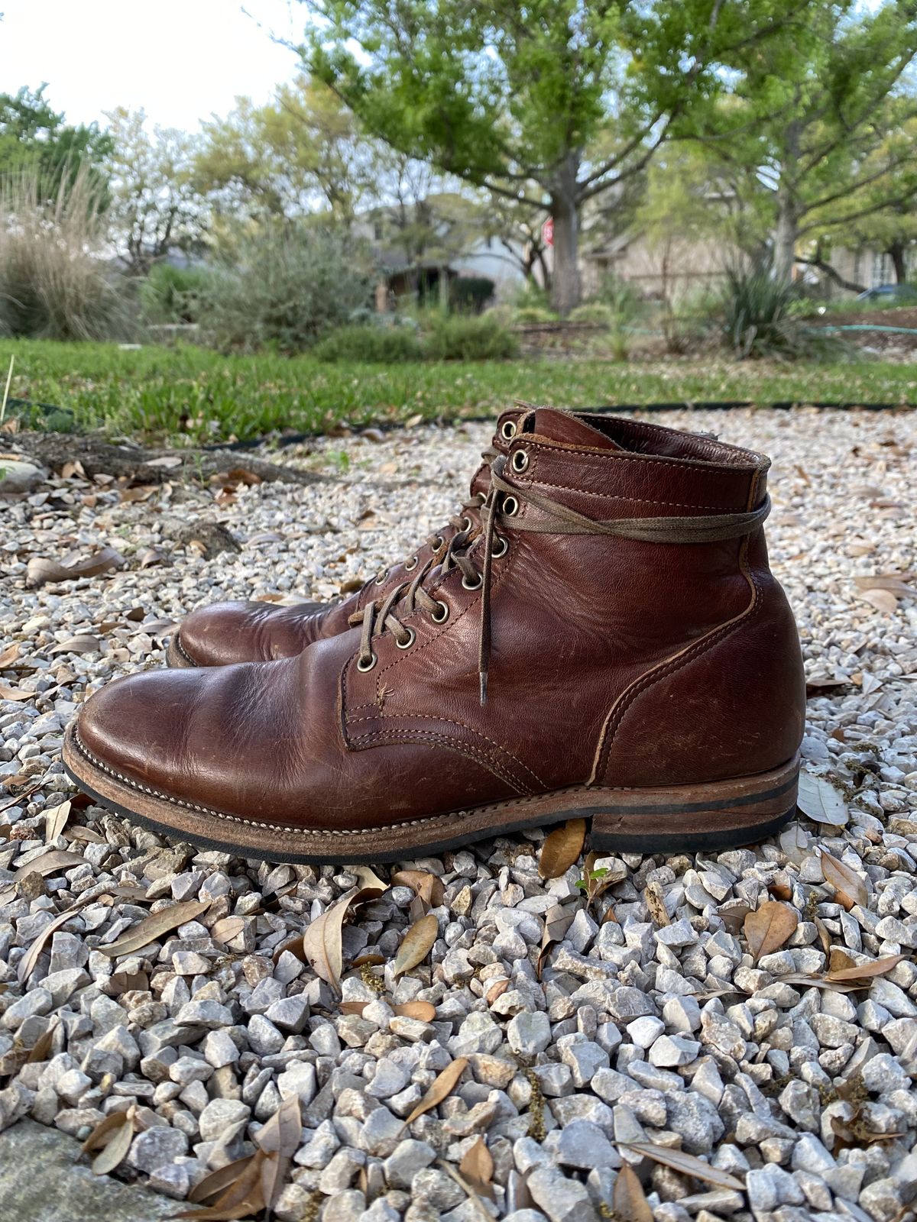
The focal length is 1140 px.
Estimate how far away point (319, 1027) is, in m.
0.391
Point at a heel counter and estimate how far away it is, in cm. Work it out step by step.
Pixel: (713, 706)
Edges: (601, 783), (798, 639)
Apparent size = sqrt((798 - 601)^2 + (783 - 639)^2) = 244 px
Actual size: about 9.9 cm
Distance from the camera = focal length * actual size / apparent size = 1140 * 9.9 / 244 = 46.3 cm
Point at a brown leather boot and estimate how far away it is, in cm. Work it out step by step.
Pixel: (504, 677)
Edges: (101, 800), (779, 592)
Apparent size = sqrt((779 - 101)^2 + (800 - 592)^2) = 709 px
Actual size: about 28.5 cm
Distance from the camera = focal length * actual size / apparent size = 1140 * 28.5 / 709 = 45.8 cm
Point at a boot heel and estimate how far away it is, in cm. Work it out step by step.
Pixel: (696, 814)
Edges: (593, 829), (794, 797)
Apparent size = sqrt((794 - 593)^2 + (829 - 797)^2) = 204 px
Actual size: about 8.3 cm
Distance from the camera = focal length * actual size / apparent size = 1140 * 8.3 / 204 = 46.4 cm
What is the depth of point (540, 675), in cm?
45.3
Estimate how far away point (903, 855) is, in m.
0.474
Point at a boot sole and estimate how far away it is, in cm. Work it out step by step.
Pixel: (474, 824)
Edges: (70, 775), (785, 818)
Apparent size = sqrt((785 - 70)^2 + (818 - 775)^2) = 716 px
Actual size: about 29.3 cm
Distance from the camera = focal length * actual size / apparent size = 1140 * 29.3 / 716 = 46.7 cm
